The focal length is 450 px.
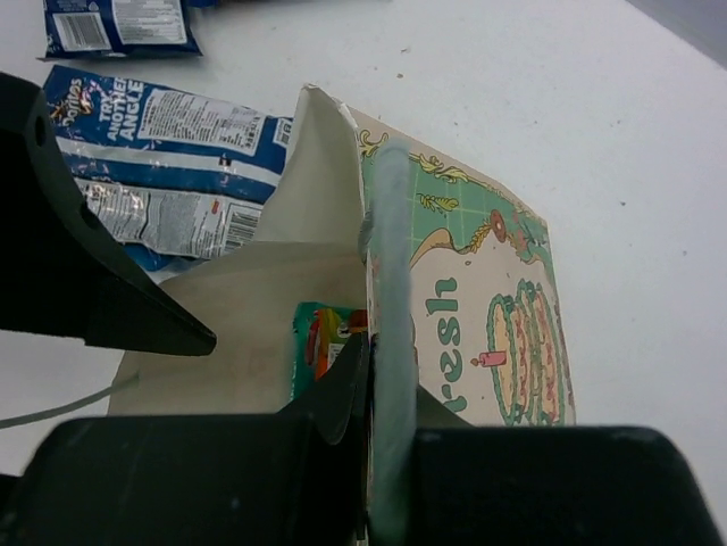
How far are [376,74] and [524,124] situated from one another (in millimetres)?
150

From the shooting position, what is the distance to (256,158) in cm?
35.8

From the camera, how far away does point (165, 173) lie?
358mm

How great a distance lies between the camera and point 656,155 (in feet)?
1.432

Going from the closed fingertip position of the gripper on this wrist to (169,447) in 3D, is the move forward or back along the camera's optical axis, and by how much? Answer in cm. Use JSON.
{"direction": "back", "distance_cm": 11.7}

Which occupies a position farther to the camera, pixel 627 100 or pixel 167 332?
pixel 627 100

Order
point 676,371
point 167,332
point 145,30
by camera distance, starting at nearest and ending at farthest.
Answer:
point 167,332 < point 145,30 < point 676,371

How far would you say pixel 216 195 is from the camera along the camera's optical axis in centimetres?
34.9

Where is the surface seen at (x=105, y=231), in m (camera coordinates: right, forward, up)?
(-0.090, 0.149, 0.016)

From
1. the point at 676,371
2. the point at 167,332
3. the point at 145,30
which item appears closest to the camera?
the point at 167,332

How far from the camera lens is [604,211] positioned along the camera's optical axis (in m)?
0.426

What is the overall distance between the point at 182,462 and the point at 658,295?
18.97 inches

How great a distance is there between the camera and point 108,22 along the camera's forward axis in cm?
37.2

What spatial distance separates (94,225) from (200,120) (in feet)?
0.814

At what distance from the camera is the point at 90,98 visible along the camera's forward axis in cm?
36.5

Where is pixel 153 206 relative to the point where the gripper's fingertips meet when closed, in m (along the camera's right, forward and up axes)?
(-0.174, 0.207, 0.077)

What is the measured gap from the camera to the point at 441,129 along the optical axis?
0.423 metres

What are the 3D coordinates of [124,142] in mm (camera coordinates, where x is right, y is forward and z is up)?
(-201, 359, 111)

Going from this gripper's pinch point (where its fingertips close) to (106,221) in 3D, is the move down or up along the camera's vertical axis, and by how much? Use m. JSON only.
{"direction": "up", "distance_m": 0.065}

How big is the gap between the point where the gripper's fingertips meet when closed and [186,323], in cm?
7.7

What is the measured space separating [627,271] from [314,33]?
1.230ft

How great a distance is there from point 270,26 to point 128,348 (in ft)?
1.186

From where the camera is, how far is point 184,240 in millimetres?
344

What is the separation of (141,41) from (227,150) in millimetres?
137

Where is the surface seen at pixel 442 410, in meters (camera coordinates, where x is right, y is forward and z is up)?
(0.013, 0.083, -0.024)

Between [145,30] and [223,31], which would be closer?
[145,30]
